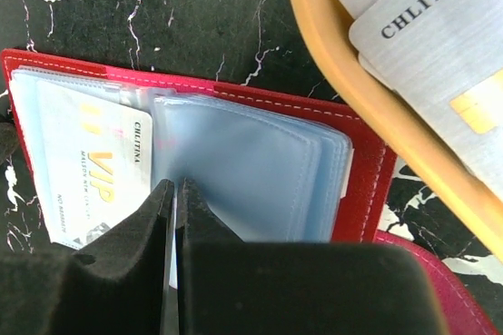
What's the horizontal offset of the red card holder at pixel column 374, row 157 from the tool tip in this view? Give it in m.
Right by 0.059 metres

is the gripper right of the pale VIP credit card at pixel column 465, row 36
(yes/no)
No

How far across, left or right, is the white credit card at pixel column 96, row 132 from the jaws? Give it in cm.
Left by 3.1 centimetres

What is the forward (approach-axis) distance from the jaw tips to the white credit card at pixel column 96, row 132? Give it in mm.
Approximately 21 millimetres

